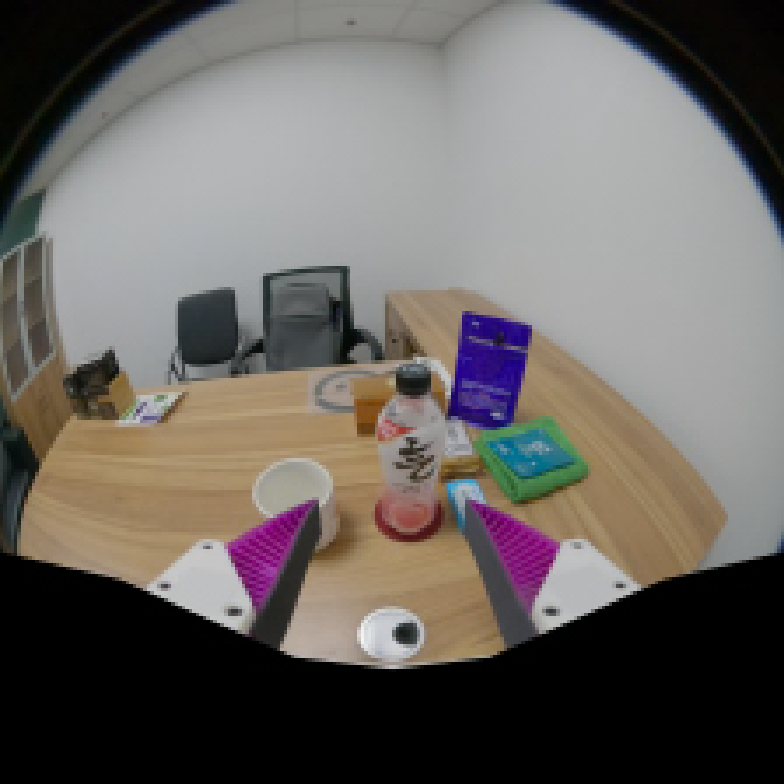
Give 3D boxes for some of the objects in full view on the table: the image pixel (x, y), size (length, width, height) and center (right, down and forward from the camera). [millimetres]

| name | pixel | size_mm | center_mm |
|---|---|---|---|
| green cloth | [519, 491] | [161, 93, 27] | [204, 121, 411] |

